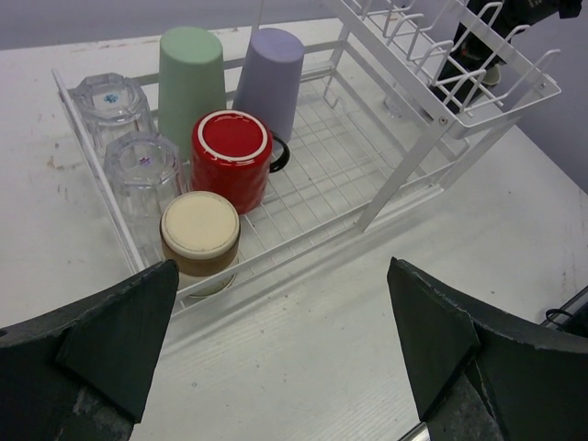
The pale green tumbler seen at <190, 50>, when compared with the dish rack seen at <362, 161> in the photo, sits on the left.
To line up with the gripper, the red mug should be shifted sideways, as seen in the image, to the right.
camera-frame move from the lavender tumbler seen at <268, 86> to the dish rack seen at <362, 161>: 13.3 cm right, 5.3 cm down and 17.2 cm forward
Judged by distance to the camera, the dish rack seen at <362, 161> versus the pale green tumbler seen at <190, 50> is farther.
The answer for where the pale green tumbler seen at <190, 50> is vertically in the image relative to the dish rack seen at <362, 161> is up.
Pushing the red mug to the dish rack seen at <362, 161> moves it, in depth from the camera, farther
